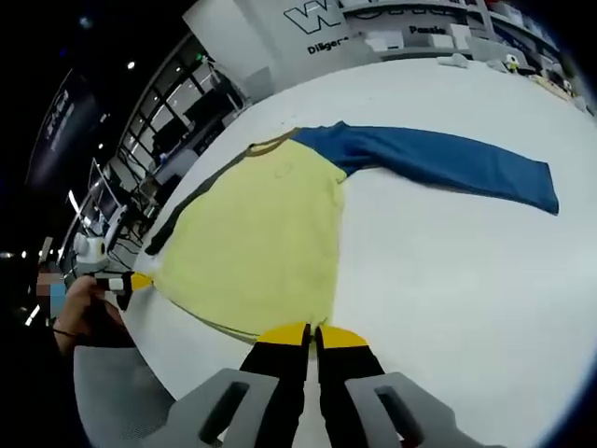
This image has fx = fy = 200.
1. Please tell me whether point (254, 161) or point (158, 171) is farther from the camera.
Point (158, 171) sits farther back.
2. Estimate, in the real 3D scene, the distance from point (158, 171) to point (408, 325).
Straight line: 299.3 centimeters.
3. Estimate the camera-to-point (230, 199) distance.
Maybe 31.7 centimeters.
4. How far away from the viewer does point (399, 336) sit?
Approximately 11.4 centimeters.
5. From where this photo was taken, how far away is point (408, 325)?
Somewhere near 11.6 centimeters.
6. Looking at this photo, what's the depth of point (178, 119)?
209.5 centimeters from the camera.
